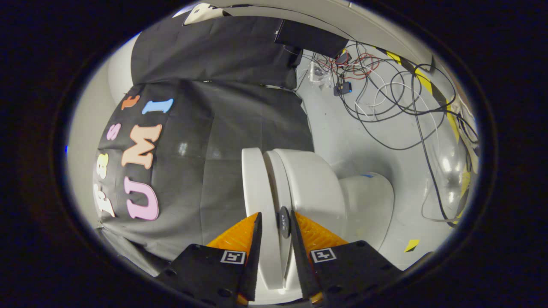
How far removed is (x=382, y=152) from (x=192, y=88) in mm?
1272

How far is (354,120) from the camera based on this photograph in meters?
0.486

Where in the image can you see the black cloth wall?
(239,119)

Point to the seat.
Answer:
(274, 171)

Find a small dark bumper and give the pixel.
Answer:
(284,221)

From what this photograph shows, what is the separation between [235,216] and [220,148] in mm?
433

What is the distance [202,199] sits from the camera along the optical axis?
0.621 meters

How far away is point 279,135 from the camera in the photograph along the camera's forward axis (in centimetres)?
89.3

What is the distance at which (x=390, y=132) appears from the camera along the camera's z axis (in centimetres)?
32.4

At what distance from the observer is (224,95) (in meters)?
0.872

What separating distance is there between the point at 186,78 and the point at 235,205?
123.6cm

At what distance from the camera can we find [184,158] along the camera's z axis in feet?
2.157

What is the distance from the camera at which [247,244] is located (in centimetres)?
8.1

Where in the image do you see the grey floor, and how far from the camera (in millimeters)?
[365,153], 441 millimeters

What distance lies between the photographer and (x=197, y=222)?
567 mm

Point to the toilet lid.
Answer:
(257, 188)

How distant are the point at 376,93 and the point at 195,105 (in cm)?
102.4

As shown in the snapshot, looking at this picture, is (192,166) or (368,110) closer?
(368,110)

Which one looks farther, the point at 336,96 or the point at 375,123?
the point at 336,96

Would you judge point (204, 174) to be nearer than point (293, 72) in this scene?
Yes

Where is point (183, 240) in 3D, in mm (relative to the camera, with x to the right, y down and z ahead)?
(-504, 498, 499)

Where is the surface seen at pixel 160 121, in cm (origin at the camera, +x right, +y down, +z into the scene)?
(-78.0, -29.4, 65.7)
